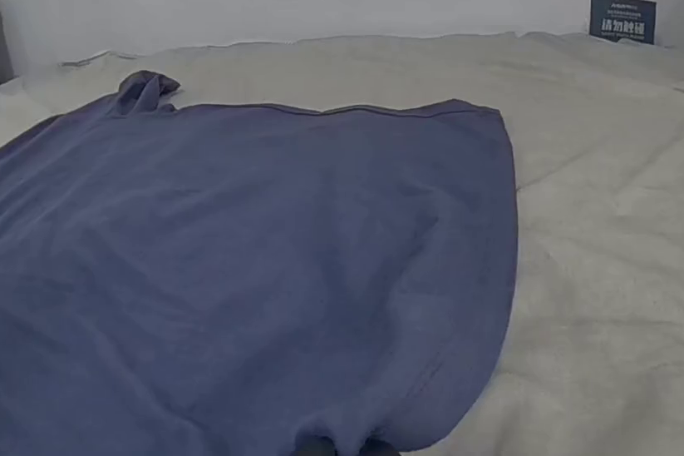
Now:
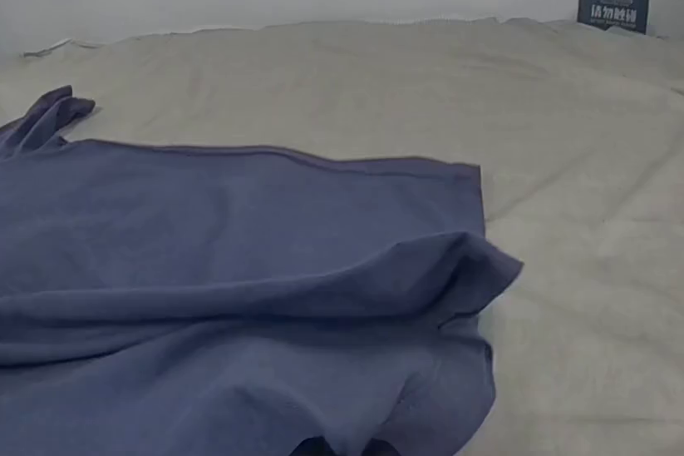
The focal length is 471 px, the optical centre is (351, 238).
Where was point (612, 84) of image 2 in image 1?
[623, 85]
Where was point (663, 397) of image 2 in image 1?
[679, 308]
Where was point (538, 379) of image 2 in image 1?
[579, 293]
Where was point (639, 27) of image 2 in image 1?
[647, 38]
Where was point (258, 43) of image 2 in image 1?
[298, 54]
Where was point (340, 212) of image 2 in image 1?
[404, 180]
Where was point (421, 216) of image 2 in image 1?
[472, 182]
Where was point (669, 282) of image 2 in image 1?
[677, 231]
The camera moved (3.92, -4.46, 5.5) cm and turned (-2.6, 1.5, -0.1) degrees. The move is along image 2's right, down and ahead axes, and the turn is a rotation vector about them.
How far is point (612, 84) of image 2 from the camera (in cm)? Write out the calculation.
Match in image 1: (623, 85)
Lens distortion: too large to triangulate
Depth by eye ≈ 48.9 cm
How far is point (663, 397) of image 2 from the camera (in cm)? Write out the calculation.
Match in image 1: (679, 308)
Lens distortion: too large to triangulate
Depth by eye ≈ 18.5 cm
